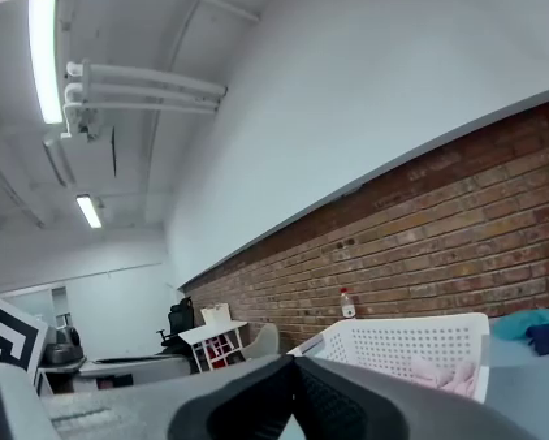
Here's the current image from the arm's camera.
relative depth point x=297, y=164 wrt the basket seen at x=409, y=345 = 2.3 feet.
nearer the camera, point x=310, y=178 or point x=139, y=172 = Point x=310, y=178.
point x=177, y=159 camera range = 9.5 feet.
greater camera distance (point x=427, y=300, point x=169, y=160) = Point x=169, y=160.
